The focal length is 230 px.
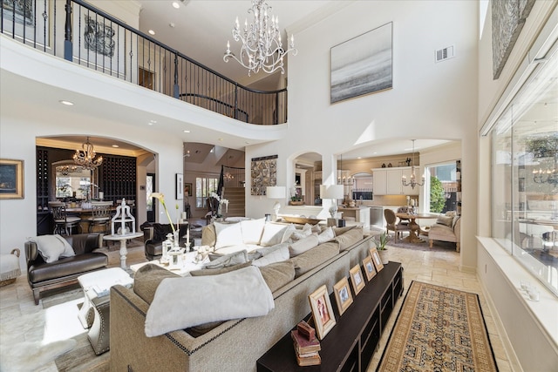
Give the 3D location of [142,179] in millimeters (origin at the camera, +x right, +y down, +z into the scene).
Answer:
(-5470, -245, 9062)

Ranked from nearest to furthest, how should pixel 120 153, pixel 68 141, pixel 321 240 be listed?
pixel 321 240 → pixel 68 141 → pixel 120 153

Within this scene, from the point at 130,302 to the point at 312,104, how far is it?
568cm

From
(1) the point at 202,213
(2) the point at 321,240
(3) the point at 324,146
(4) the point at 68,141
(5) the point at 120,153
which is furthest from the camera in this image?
(1) the point at 202,213

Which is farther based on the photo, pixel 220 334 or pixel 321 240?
pixel 321 240

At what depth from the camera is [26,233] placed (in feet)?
13.3

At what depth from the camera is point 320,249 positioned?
217 cm

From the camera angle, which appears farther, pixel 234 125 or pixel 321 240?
pixel 234 125

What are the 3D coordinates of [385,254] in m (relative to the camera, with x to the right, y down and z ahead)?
(1.44, 0.93, 3.05)

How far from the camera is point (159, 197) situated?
2.75 meters

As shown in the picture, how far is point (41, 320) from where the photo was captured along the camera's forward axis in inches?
97.2

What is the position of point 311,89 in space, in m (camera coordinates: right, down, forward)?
(0.86, -2.55, 5.96)

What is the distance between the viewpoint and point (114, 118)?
4.54 meters

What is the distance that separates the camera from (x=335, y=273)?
2193 millimetres

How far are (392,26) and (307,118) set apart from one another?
2.57 metres

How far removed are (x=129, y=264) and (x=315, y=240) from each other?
12.8 feet

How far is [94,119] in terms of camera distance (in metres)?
4.82

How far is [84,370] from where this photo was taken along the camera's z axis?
1.80 m

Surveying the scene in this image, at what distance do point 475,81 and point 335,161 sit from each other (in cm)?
289

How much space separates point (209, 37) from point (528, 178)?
7.84 metres

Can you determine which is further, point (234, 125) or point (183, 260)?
point (234, 125)

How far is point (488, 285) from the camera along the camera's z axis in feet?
9.73

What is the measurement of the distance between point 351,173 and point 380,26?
610 cm
